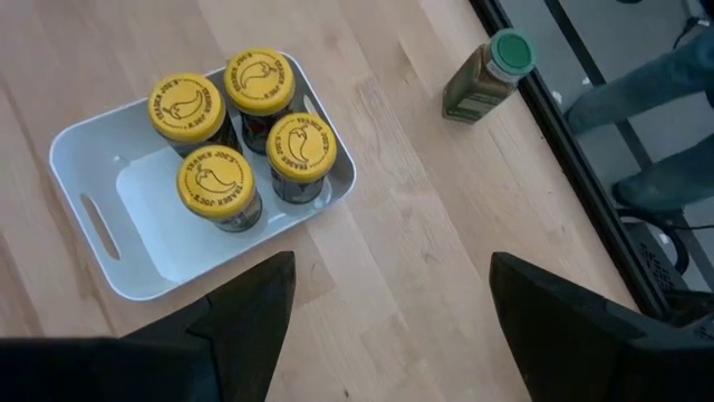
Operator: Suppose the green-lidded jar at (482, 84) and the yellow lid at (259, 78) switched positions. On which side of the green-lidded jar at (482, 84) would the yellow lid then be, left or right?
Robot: Right
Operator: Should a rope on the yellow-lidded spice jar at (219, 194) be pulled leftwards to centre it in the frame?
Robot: No
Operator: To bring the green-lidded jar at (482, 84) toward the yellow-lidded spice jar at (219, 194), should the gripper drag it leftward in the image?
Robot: Yes
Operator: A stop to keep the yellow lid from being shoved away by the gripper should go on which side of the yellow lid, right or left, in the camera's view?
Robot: Left
